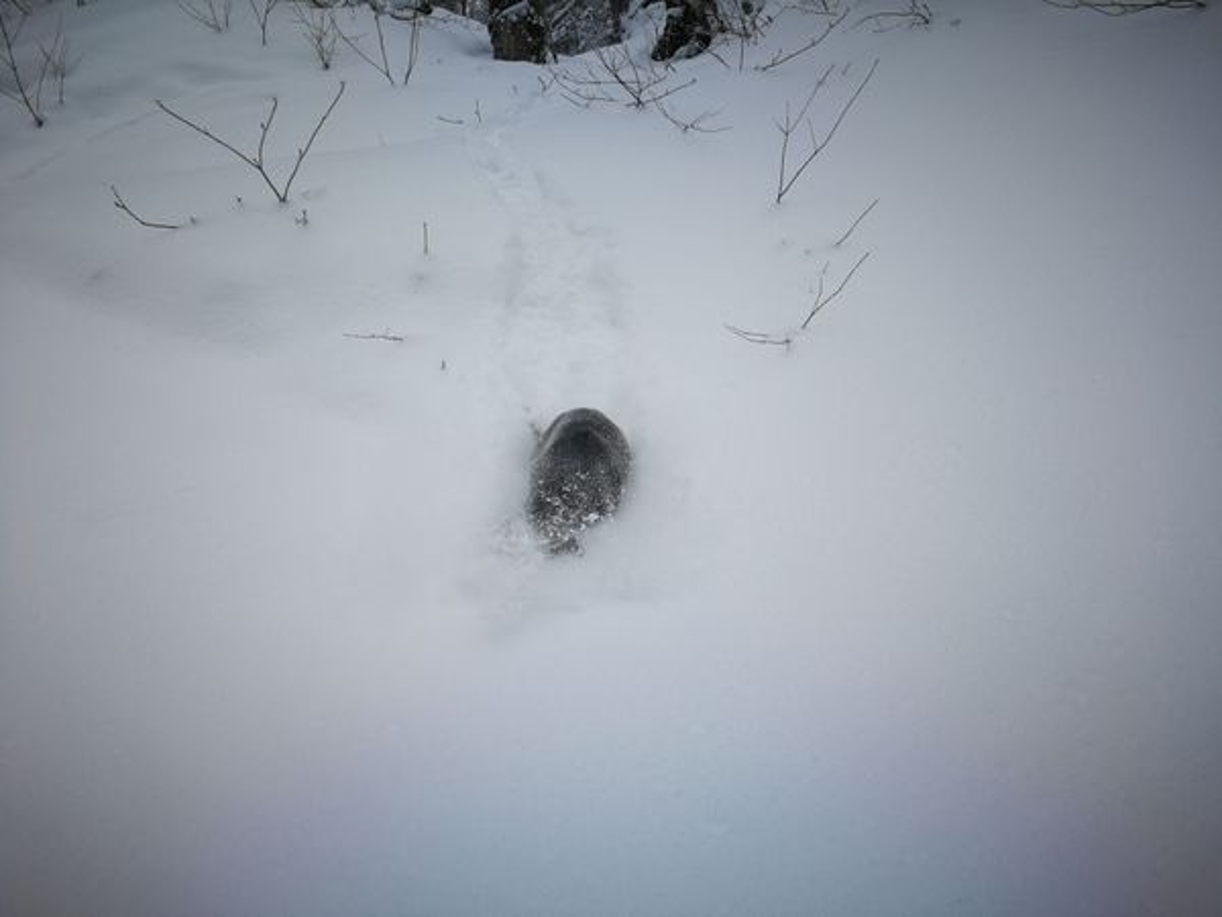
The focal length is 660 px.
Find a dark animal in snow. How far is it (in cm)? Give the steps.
Pixel: (575, 477)
Opposite edges: (550, 551), (599, 412)
Apparent size = sqrt((599 - 550)^2 + (551 - 412)^2) = 147 px
Actual size ≈ 46.9 cm
Depth = focal length * actual size / apparent size = 660 * 46.9 / 147 = 210.6 cm
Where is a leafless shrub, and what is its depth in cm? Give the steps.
Pixel: (259, 151)
Opposite edges: (157, 106), (308, 149)
Apparent size = sqrt((308 - 157)^2 + (149 - 106)^2) = 157 px
Actual size ≈ 69.5 cm
Depth = focal length * actual size / apparent size = 660 * 69.5 / 157 = 292.2 cm
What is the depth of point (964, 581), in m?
1.828
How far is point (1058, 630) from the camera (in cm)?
173.0
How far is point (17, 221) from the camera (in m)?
2.617
